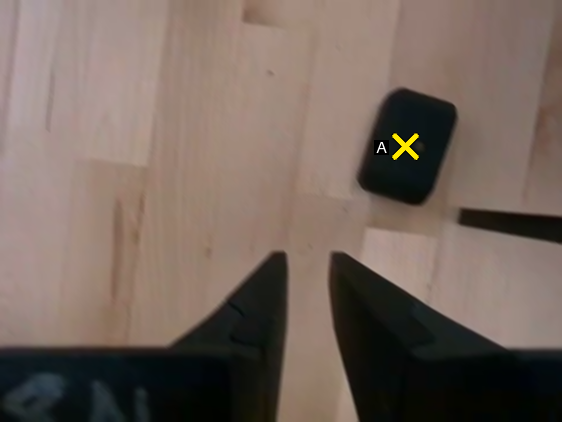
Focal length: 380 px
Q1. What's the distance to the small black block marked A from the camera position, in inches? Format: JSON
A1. {"value_in": 8.4}

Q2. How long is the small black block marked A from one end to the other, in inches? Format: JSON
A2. {"value_in": 2.5}

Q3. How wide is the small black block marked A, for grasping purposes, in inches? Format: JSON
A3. {"value_in": 1.7}

